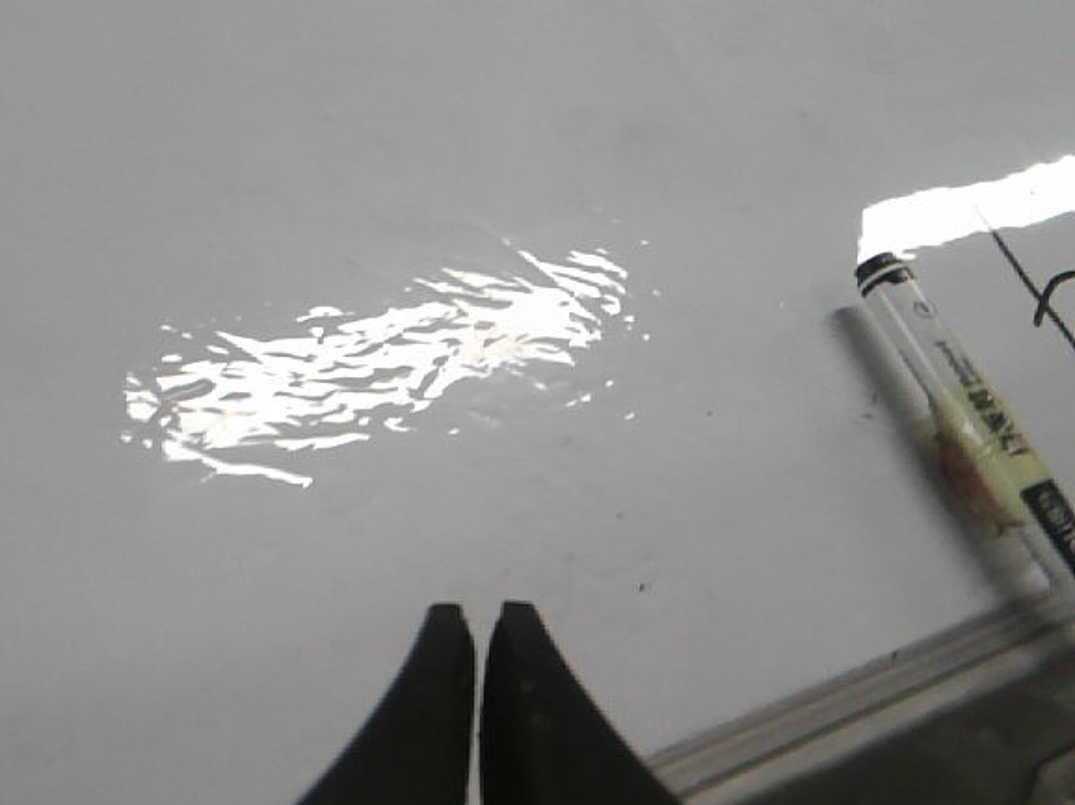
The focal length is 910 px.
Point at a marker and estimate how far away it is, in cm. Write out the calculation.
Pixel: (994, 469)
Opposite edges: (860, 264), (1028, 521)
Size in the image = √((1028 - 860)² + (521 - 264)²) = 307 px
Physical size ≈ 8.7 cm
Distance = focal length · physical size / size in the image = 910 · 8.7 / 307 = 25.8 cm
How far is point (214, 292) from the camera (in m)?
0.233
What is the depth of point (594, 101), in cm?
28.8
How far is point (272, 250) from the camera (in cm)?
24.2
